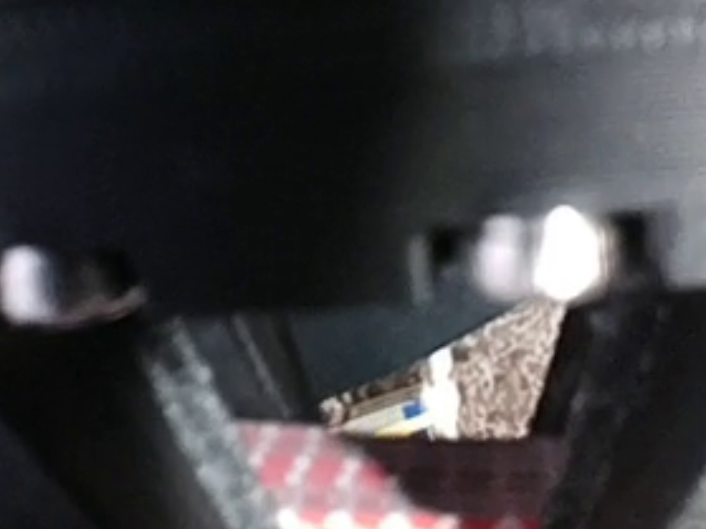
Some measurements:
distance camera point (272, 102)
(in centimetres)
~3.0 cm.
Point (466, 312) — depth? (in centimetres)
~20.0 cm.
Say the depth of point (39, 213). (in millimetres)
~33 mm.
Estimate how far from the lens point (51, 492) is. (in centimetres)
~4.3 cm.
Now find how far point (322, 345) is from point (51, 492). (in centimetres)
~16.2 cm.
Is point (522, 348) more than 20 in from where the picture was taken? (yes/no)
No.
